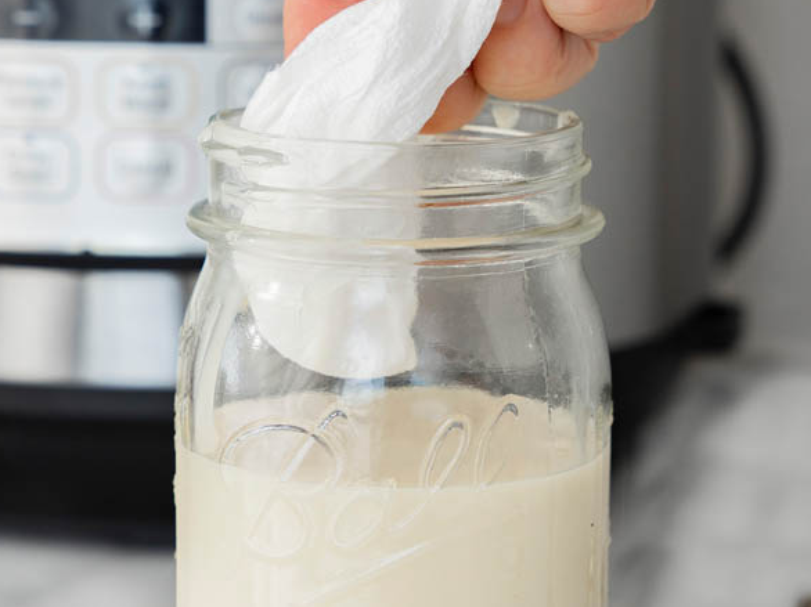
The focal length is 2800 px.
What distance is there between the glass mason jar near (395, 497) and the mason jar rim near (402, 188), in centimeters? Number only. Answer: 5.5
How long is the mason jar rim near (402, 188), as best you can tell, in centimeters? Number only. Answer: 7.1
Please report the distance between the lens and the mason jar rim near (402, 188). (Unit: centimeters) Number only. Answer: 50.0
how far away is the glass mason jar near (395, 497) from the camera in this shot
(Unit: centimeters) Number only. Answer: 49.5
